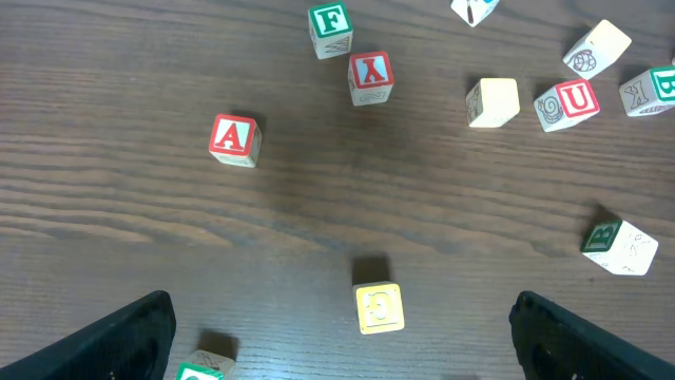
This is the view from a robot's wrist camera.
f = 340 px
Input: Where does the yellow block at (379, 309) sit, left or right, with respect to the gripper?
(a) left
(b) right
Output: b
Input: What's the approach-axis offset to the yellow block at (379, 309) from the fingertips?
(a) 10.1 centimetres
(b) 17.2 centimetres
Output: a
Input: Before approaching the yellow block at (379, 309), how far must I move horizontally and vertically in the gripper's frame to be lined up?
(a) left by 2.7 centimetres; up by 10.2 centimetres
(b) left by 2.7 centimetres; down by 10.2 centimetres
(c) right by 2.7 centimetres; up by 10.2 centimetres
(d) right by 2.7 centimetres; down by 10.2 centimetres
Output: d
